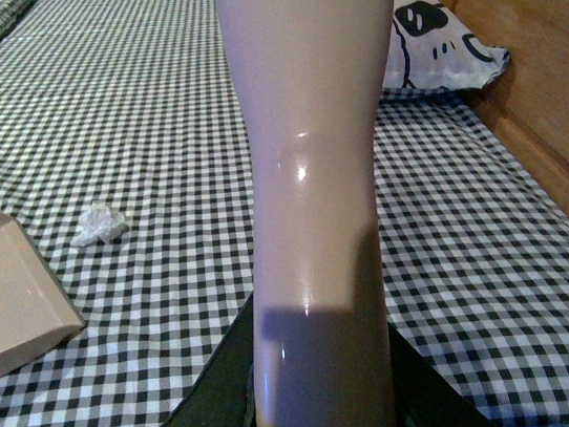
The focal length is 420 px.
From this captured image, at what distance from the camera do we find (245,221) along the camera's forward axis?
1.829ft

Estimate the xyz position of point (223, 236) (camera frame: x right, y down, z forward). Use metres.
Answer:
(-0.079, 0.030, 0.537)

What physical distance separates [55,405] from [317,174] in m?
0.418

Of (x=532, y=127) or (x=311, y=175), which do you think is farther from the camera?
(x=532, y=127)

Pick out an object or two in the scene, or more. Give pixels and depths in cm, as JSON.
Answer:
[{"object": "smooth pinkish-beige handle", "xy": [311, 159], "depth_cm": 7.6}]

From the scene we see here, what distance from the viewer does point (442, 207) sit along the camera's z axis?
580 millimetres

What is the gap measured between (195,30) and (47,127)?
1.657ft

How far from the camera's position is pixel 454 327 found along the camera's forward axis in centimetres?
44.1

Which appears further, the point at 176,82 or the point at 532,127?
the point at 176,82

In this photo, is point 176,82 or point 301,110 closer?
point 301,110

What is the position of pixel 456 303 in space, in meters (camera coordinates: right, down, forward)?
(0.187, 0.099, 0.464)

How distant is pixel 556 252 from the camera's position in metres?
0.522

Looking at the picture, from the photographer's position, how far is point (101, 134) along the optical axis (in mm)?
710

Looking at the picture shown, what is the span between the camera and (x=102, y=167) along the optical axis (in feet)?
2.107

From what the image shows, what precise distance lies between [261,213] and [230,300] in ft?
1.325

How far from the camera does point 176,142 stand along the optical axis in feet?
2.284

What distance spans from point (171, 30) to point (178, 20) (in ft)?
0.248

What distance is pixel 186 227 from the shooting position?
0.549 meters
